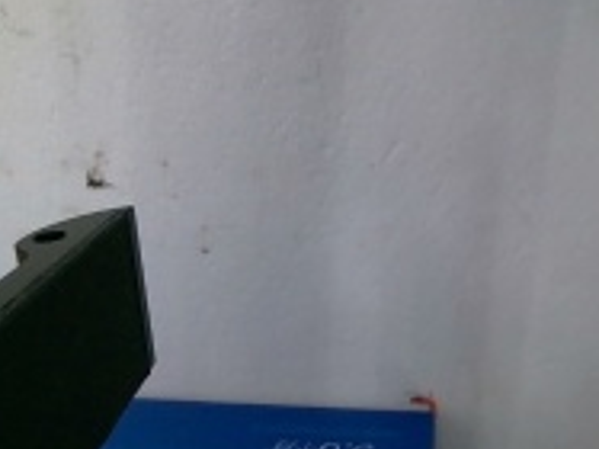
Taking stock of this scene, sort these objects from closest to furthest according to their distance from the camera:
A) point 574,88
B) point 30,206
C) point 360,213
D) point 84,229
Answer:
point 84,229, point 574,88, point 360,213, point 30,206

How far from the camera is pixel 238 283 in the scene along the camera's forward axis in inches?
9.59

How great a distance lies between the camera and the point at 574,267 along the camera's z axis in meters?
0.219

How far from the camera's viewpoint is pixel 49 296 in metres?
0.080

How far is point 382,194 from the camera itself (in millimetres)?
226

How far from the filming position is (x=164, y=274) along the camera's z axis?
24.8cm

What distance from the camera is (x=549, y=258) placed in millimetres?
220

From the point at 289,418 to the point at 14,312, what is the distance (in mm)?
177

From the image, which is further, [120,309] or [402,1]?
[402,1]

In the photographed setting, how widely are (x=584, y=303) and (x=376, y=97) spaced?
97 millimetres

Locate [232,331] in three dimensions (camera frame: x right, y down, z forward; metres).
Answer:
(-0.022, 0.037, 0.248)

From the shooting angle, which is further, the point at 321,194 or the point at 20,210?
the point at 20,210

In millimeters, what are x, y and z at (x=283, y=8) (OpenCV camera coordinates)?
(-4, -67, 219)

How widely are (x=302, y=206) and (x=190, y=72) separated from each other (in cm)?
5.6

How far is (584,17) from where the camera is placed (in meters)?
0.200

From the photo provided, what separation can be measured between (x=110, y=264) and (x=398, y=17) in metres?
0.147

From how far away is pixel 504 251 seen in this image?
22.2 cm

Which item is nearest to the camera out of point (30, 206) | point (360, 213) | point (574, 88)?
point (574, 88)

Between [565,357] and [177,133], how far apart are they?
150 millimetres

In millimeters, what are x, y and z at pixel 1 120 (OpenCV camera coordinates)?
(-97, -34, 247)

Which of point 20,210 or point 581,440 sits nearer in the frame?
point 581,440

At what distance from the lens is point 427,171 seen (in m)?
0.221

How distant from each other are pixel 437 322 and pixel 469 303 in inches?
0.51
